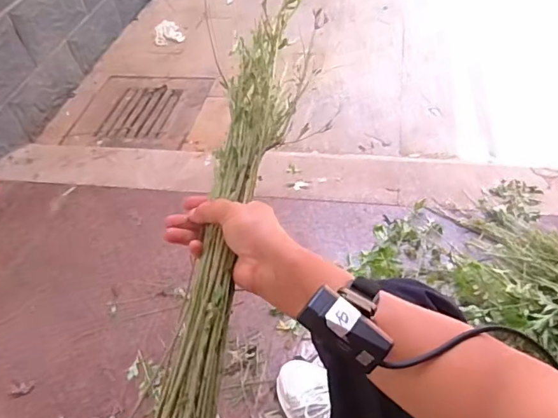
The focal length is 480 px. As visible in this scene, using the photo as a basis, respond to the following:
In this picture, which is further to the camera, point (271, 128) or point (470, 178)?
point (470, 178)

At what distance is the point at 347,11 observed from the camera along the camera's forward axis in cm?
208.5

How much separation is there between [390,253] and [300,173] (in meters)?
0.404

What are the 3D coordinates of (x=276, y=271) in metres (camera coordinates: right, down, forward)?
(-0.002, 0.054, 0.410)

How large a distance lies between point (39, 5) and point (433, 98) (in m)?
1.346

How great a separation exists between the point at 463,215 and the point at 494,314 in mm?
323

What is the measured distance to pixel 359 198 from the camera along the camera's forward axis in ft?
4.036

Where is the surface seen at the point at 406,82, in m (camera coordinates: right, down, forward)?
(0.451, -0.448, 1.654)

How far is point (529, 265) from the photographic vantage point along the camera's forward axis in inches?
38.05

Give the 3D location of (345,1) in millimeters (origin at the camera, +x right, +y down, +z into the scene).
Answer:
(302, -941, 2140)

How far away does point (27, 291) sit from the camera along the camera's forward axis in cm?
110.6

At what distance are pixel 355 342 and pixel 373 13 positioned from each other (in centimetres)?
198.2

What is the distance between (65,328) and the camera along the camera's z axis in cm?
104.2

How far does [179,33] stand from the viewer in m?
2.024

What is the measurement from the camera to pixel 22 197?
1.344 meters

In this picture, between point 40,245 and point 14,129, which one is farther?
point 14,129

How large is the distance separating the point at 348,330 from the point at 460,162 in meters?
1.227

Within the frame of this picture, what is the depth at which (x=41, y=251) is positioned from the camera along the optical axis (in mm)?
1186

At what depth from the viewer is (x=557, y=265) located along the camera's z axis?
3.246 ft

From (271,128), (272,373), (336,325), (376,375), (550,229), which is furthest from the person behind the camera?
(550,229)

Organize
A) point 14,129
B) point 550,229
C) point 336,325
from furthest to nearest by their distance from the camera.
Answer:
point 14,129, point 550,229, point 336,325

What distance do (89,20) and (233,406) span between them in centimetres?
160.8

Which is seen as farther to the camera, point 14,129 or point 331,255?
point 14,129
